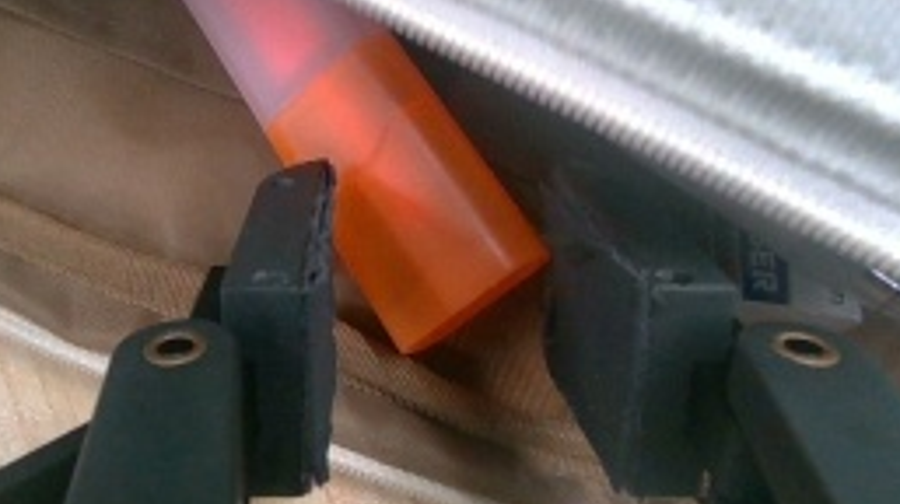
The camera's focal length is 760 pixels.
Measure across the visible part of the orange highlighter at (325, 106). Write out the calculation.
True span: about 2.2 cm
Opposite edges: (270, 143), (404, 53)
Span in pixels = sqrt((404 - 270)^2 + (143 - 53)^2) = 161 px
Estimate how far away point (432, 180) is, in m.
0.092
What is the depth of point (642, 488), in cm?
7.4
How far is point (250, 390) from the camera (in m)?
0.071
